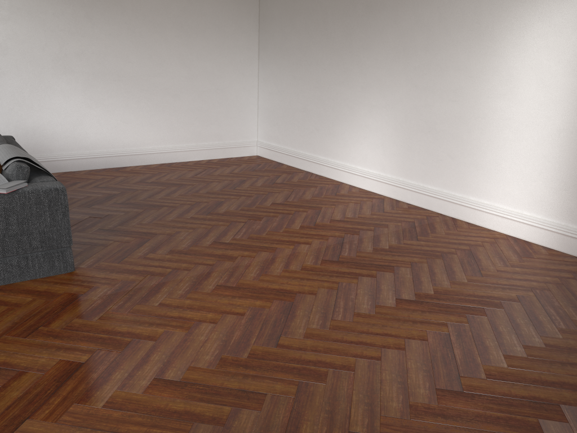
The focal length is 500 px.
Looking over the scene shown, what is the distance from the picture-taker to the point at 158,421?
219 cm

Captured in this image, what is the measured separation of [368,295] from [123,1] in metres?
5.42

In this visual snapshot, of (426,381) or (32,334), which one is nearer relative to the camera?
(426,381)

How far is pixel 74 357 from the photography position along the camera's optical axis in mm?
2626

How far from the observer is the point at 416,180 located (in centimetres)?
568

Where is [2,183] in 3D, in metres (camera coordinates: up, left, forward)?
(0.30, 1.93, 3.36)

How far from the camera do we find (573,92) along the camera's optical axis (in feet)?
13.6

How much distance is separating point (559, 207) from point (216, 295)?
311cm

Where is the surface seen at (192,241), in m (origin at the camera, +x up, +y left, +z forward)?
(-0.12, 0.84, 4.36)

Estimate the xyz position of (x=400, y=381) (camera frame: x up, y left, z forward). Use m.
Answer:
(-0.78, -0.56, 2.52)

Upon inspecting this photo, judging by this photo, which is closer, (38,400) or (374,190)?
(38,400)

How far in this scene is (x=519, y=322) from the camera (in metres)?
3.16

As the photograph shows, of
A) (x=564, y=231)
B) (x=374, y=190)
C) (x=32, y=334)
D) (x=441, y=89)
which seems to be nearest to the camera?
(x=32, y=334)

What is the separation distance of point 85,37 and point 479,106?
4.93 metres

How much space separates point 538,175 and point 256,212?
107 inches

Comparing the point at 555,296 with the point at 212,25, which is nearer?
the point at 555,296

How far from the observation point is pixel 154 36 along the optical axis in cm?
695

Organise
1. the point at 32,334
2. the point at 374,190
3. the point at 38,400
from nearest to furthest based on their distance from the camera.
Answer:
the point at 38,400 → the point at 32,334 → the point at 374,190

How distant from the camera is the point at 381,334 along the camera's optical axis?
2.96 metres

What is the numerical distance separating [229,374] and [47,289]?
5.27ft

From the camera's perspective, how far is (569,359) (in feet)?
9.09

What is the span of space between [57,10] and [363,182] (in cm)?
438

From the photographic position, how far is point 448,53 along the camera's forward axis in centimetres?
508
